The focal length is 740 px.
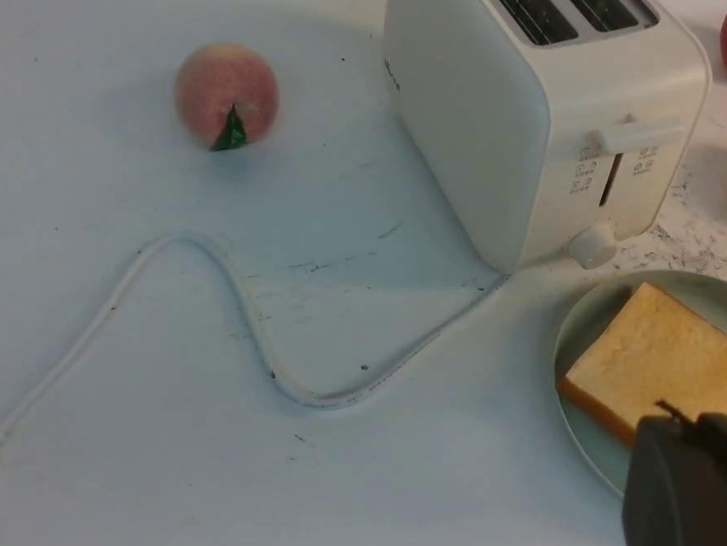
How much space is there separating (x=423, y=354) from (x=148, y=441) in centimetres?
17.2

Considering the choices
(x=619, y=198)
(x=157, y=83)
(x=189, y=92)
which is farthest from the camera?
(x=157, y=83)

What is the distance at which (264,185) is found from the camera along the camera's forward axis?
1.800 ft

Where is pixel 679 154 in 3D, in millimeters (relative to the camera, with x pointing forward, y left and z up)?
(446, -192, 72)

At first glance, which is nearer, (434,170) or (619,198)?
(619,198)

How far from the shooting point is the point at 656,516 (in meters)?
0.099

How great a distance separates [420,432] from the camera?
0.442 m

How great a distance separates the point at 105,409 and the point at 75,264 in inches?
4.31

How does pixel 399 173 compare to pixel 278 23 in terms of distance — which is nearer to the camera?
pixel 399 173

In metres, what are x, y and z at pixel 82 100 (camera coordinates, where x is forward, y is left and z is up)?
(0.585, 0.215, 0.133)

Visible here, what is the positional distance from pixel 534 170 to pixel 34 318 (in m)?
0.314

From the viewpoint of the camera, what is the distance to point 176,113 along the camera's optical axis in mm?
541

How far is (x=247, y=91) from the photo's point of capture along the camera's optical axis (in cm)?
52.5

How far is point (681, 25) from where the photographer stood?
0.422 m

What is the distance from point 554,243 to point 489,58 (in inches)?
5.00

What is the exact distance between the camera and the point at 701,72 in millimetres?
407

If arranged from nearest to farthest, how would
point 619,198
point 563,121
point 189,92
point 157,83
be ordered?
point 563,121
point 619,198
point 189,92
point 157,83

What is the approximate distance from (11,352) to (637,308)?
1.247ft

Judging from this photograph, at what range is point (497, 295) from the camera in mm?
505

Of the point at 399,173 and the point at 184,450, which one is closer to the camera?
the point at 184,450

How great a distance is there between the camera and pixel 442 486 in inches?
16.69

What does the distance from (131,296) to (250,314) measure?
0.076 m

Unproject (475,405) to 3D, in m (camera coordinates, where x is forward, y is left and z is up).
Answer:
(0.455, -0.069, -0.082)
